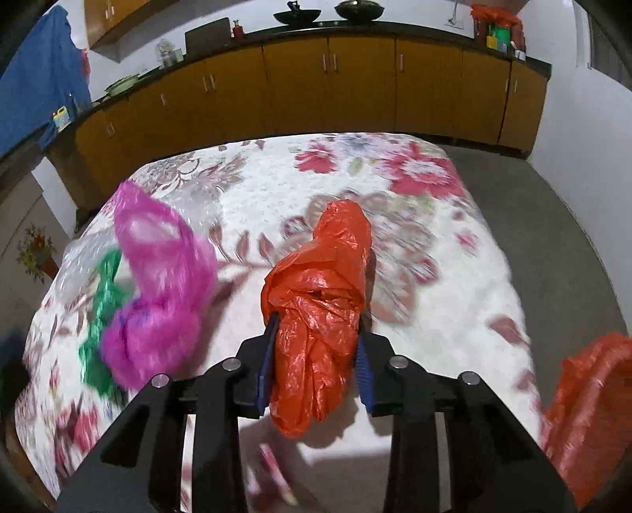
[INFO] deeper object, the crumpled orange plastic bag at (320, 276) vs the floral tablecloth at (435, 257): floral tablecloth
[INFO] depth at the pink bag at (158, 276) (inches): 5
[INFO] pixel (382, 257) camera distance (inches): 7
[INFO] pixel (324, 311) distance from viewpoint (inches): 4
